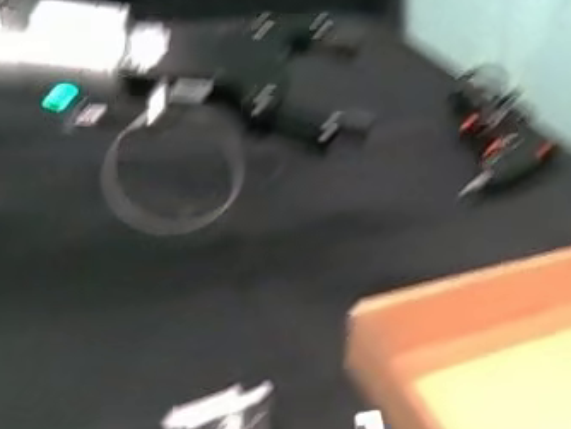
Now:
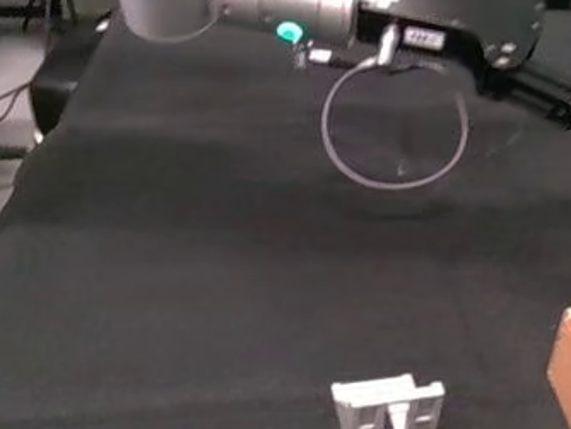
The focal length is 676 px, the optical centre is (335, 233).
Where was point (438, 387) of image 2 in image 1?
[266, 386]
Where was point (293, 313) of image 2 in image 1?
[112, 361]
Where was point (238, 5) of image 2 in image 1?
[2, 79]
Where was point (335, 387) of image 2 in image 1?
[170, 415]
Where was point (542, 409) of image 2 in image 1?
[347, 393]
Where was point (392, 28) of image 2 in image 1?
[162, 86]
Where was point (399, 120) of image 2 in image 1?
[174, 166]
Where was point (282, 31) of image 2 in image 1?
[53, 99]
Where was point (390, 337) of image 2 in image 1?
[207, 363]
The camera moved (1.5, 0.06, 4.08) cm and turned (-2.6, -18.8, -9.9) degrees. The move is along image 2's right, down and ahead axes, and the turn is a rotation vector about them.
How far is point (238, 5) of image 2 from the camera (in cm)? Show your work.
Match in image 1: (2, 79)
Lens distortion: small
Corrected for the turn = (2, 79) rotated by (2.6, 18.8, 9.9) degrees = (274, 29)
Shift in x = 274 - 238 = 36 px
Pixels from centre = 274 - 335 = -61 px
Depth = (focal length × move right - pixels from centre × move ahead) / shift = (676 × 1.5 - (-61) × 4.08) / 36 = (1014 - (-248.88)) / 36 = 1262.88 / 36 = 35.1 cm
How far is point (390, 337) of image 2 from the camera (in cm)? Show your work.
Match in image 1: (207, 363)
Lens distortion: small
Corrected for the turn = (207, 363) rotated by (2.6, 18.8, 9.9) degrees = (412, 326)
Shift in x = 412 - 390 = 22 px
Pixels from centre = 412 - 335 = 77 px
Depth = (focal length × move right - pixels from centre × move ahead) / shift = (676 × 1.5 - 77 × 4.08) / 22 = (1014 - 314.16) / 22 = 699.84 / 22 = 31.8 cm
